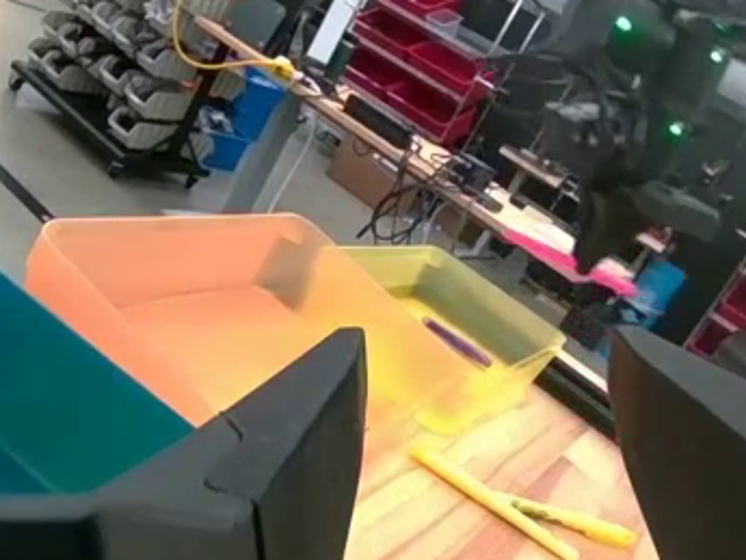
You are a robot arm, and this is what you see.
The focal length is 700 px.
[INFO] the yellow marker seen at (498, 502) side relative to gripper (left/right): right
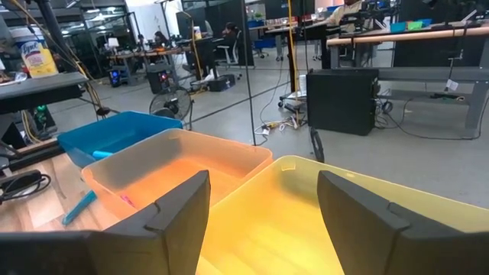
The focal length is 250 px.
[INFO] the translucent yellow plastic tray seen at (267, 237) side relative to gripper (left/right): right
